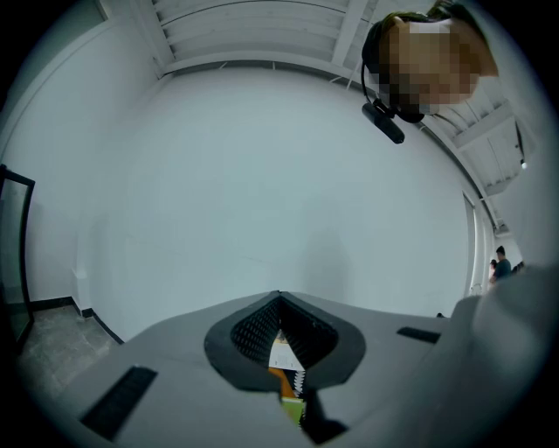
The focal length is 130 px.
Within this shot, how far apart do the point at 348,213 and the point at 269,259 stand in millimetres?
426

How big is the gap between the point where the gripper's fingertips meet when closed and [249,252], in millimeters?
448

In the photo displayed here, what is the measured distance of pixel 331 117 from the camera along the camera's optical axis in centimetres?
66.5

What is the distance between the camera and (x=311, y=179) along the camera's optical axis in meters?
0.59

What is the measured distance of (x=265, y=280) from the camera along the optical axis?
0.53m

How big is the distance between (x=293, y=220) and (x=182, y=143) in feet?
2.47

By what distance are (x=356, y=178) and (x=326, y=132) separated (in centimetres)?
32.1

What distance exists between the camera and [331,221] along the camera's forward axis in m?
0.57

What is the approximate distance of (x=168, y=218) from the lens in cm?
52.4

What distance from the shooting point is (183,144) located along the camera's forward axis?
0.57 metres

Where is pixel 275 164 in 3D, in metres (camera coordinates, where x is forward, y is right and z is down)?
(0.588, -0.019, -0.294)

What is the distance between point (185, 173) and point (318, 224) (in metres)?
0.69

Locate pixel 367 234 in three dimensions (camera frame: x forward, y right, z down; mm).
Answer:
(579, 431, 42)

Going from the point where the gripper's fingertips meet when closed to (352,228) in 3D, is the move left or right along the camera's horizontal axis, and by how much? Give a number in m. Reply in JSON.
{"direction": "right", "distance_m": 0.335}

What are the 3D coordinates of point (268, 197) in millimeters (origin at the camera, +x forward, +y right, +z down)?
(566, -48, -127)

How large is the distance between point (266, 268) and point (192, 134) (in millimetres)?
831

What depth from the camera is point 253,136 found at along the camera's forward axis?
60.1cm

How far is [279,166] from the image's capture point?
0.59 metres

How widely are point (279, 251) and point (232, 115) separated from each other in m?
0.81

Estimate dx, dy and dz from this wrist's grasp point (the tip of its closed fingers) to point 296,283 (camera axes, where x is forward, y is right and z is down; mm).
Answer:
(422, 64, 187)

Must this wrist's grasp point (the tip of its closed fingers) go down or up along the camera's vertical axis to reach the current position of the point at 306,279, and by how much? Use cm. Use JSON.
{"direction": "down", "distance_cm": 17.4}

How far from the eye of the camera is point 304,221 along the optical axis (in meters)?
0.56
